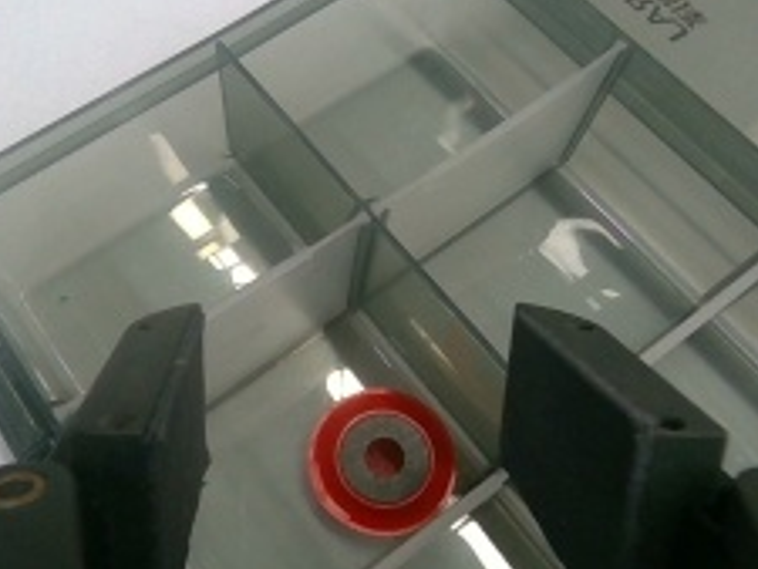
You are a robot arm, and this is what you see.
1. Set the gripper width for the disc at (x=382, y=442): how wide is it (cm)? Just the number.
2.8
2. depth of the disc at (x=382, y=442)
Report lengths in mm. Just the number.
148
